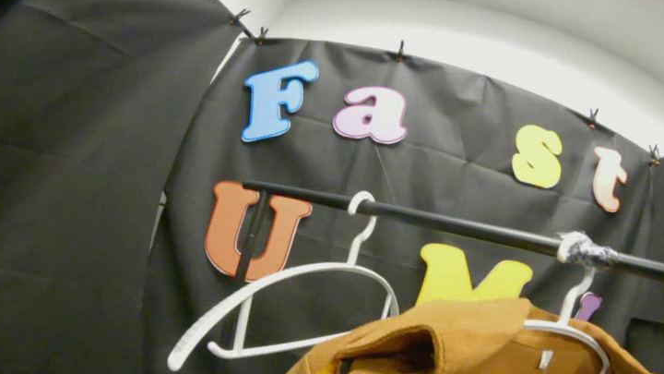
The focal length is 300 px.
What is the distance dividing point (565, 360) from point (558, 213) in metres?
0.697

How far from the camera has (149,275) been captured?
72.4 cm

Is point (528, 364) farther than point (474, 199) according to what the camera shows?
No

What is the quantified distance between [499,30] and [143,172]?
1.940 m

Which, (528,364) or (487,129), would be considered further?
(487,129)

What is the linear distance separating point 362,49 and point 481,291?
958 millimetres

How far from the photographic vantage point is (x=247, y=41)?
3.349ft

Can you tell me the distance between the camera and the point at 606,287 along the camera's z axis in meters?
0.535

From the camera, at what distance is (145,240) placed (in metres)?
0.686

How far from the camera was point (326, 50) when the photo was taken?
3.193 feet

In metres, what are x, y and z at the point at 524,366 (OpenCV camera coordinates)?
(0.146, 0.149, 0.149)

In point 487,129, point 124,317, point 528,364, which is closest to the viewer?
point 528,364

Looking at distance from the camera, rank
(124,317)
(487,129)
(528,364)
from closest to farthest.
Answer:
(528,364) → (124,317) → (487,129)

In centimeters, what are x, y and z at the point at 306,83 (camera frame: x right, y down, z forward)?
(-8.7, -38.6, 91.2)

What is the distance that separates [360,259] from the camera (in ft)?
2.246

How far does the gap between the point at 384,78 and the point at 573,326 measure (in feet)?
2.992

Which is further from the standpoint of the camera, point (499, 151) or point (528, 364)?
point (499, 151)

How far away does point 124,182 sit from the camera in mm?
641

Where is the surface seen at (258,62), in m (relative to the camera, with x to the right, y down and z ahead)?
(-0.275, -0.532, 0.988)

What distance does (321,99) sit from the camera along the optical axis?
34.57 inches

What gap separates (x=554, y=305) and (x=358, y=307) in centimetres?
56.4

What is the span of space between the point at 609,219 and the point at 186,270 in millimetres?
1261

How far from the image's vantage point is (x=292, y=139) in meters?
0.836
